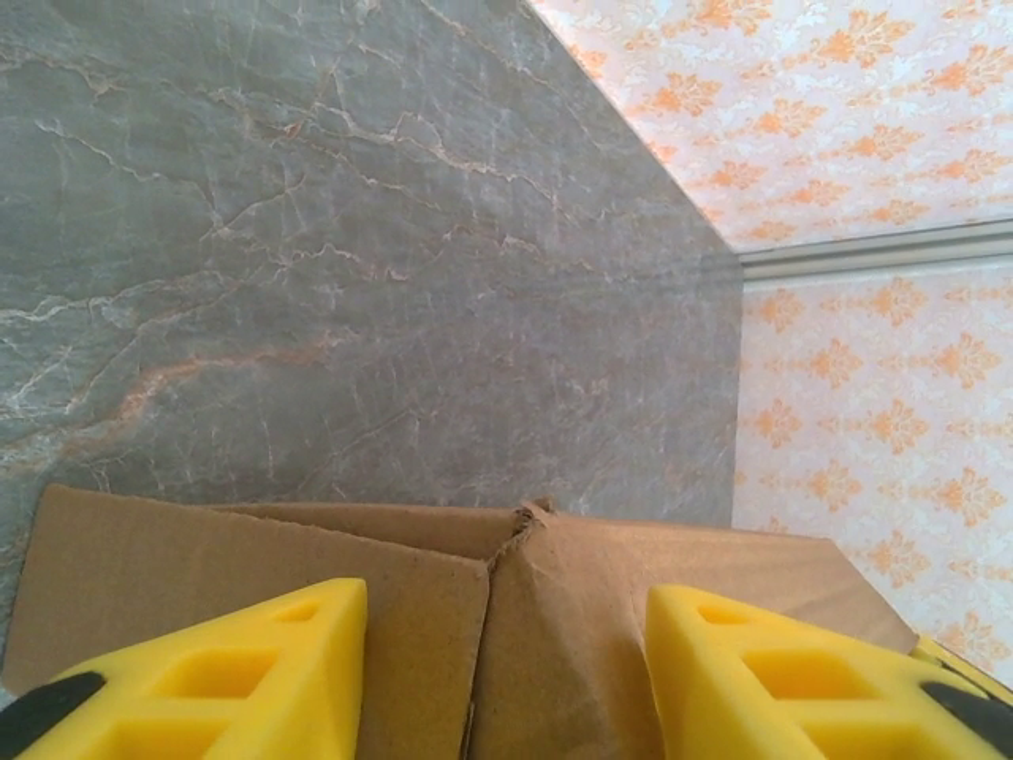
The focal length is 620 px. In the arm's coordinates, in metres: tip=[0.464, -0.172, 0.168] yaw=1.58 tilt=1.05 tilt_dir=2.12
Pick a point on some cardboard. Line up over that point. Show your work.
Cardboard: pixel (504, 637)
Spot straight below the gripper: (506, 612)
Error right in the picture ~ -0.005 m
Error up in the picture ~ -0.001 m
Picture right, in the arm's axes = (cos(yaw), sin(yaw)) = (cos(1.58), sin(1.58)) = (-0.009, 1.000)
Picture up, in the arm's axes = (-sin(yaw), cos(yaw)) = (-1.000, -0.009)
Move = error right * picture right + error up * picture up = -0.005 * (-0.009, 1.000) + (-0.001) * (-1.000, -0.009) = (0.001, -0.005) m
Target = tip + move = (0.464, -0.172) + (0.001, -0.005) = (0.465, -0.177) m
Distance to move = sqrt(0.001**2 + (-0.005)**2) = 0.005 m
Lined up to begin with (within 0.02 m)? 0.005 < 0.02, so yes
